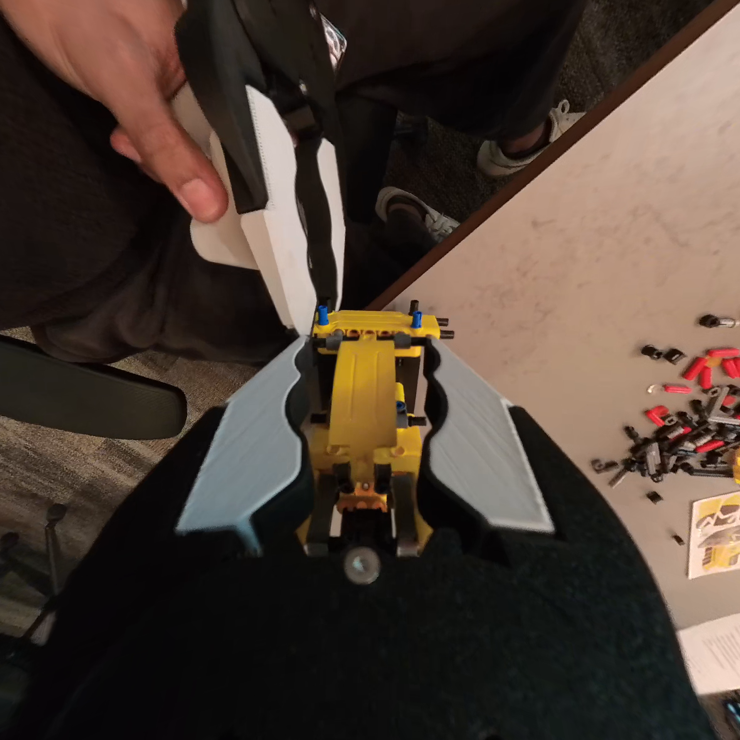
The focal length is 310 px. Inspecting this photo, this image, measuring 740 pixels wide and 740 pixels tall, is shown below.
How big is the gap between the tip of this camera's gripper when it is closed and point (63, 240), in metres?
0.205

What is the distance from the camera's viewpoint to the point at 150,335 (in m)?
0.313

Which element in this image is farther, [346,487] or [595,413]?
[595,413]

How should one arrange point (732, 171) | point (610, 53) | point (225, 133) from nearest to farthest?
point (225, 133), point (732, 171), point (610, 53)

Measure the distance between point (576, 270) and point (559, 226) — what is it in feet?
0.090

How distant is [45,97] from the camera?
0.520 feet

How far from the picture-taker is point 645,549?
0.297m

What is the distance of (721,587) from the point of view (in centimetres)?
32.7

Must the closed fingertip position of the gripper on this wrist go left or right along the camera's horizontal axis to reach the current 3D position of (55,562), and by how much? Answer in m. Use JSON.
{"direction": "left", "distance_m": 1.371}

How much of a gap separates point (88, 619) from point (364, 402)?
3.42 inches

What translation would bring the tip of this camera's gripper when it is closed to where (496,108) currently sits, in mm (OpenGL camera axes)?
(140, 274, -190)

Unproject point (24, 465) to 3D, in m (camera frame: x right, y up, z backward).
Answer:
(-1.415, -0.389, -1.272)

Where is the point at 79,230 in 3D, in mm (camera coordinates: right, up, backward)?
(-184, 89, -197)

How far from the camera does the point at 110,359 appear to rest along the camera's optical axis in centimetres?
32.3

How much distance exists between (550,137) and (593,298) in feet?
2.106

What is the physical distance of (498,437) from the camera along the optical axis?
0.083 meters

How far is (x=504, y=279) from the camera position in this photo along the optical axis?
17.7cm

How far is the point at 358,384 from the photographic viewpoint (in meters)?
0.125

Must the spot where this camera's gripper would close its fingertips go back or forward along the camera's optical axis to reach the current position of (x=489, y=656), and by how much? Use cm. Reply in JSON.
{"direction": "back", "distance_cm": 11.0}

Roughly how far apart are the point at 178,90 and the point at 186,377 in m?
1.089

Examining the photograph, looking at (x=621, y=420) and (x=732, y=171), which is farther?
(x=621, y=420)

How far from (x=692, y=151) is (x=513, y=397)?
151 mm

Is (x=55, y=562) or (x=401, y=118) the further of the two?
(x=55, y=562)

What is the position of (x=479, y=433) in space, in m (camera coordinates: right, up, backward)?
(0.029, -0.017, -0.083)

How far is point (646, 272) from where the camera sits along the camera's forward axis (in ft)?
0.571

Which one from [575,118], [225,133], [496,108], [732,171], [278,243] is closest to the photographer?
[225,133]

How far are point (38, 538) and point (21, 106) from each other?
7.174 feet
